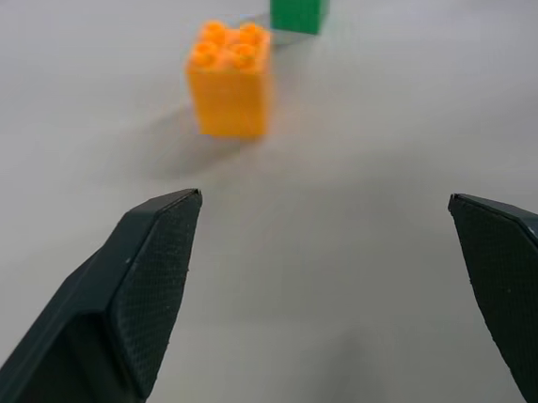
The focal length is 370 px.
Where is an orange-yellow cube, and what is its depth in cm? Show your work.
Pixel: (229, 59)
Opposite edges: (228, 28), (228, 136)
Size in the image = 136 - 28 = 108 px
Physical size ≈ 5.1 cm
Depth = focal length × physical size / size in the image = 370 × 5.1 / 108 = 17.5 cm
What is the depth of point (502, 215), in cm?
7.9
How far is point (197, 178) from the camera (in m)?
0.16
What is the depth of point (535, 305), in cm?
6.7
